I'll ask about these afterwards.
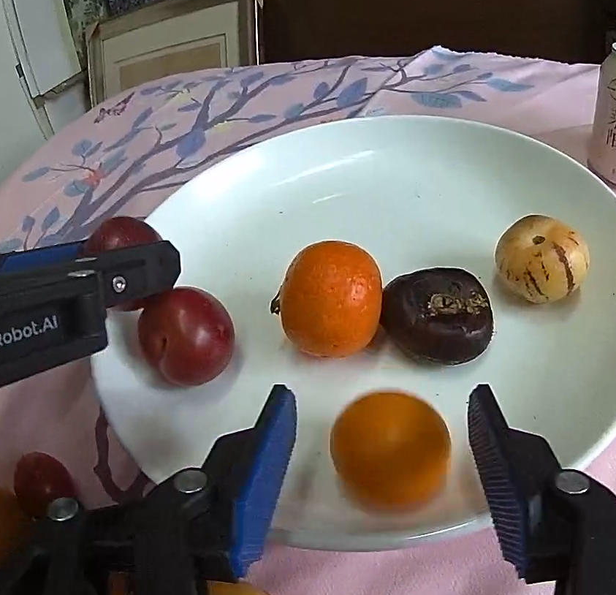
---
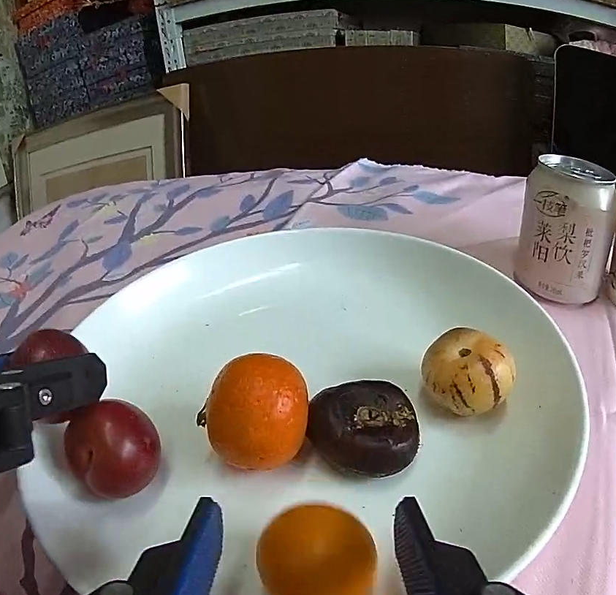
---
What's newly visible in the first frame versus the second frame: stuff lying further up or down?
down

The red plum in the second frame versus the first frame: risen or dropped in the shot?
dropped

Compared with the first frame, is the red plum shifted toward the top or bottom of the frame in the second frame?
bottom

